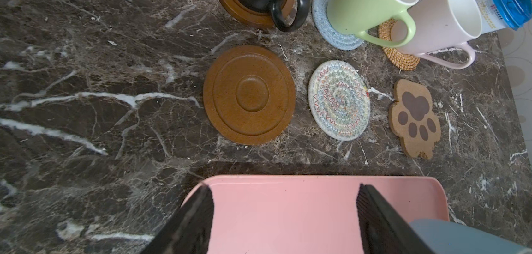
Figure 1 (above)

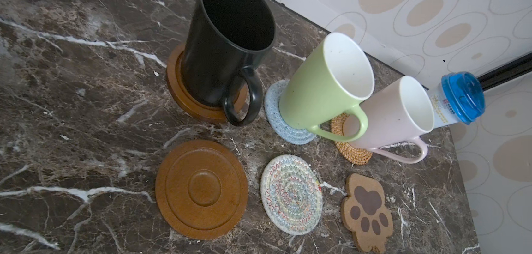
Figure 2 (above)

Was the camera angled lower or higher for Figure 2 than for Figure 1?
Higher.
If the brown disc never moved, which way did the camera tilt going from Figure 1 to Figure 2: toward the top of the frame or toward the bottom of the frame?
Toward the top of the frame.
